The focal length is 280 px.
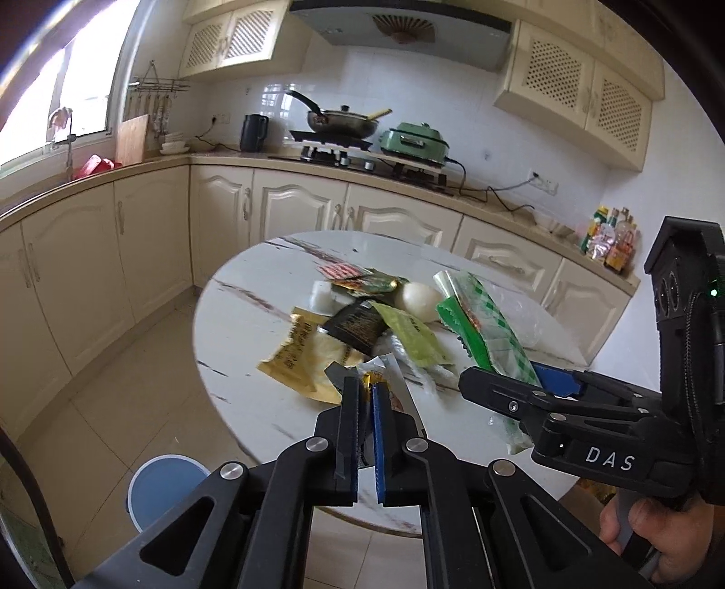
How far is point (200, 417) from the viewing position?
839 mm

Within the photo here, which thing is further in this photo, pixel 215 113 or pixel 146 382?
pixel 215 113

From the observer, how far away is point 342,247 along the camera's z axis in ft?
1.656

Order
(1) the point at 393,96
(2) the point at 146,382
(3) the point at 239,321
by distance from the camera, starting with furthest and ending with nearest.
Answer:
(1) the point at 393,96 > (2) the point at 146,382 > (3) the point at 239,321

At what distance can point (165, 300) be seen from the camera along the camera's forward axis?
117.0 centimetres

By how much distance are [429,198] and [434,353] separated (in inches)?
29.68

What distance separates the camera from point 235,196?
41.44 inches

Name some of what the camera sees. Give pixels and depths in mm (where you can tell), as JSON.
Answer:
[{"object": "round marble worktop", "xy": [254, 326], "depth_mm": 277}, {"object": "blue bin", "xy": [163, 485]}, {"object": "small yellow-printed wrapper", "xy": [398, 383]}]

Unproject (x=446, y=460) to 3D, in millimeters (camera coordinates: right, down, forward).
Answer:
(23, 41, 71)

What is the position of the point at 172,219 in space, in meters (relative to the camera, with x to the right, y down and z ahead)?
(-0.895, -0.455, 1.041)

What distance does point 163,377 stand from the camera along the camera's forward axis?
91.9cm

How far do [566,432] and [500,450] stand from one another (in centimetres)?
14.2

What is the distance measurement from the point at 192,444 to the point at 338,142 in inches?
49.19

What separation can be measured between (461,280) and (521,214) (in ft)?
4.342

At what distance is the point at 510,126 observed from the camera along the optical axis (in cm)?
106.0

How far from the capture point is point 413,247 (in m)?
0.601

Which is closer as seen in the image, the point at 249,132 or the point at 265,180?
the point at 265,180

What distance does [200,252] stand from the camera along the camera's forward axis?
1.253 metres
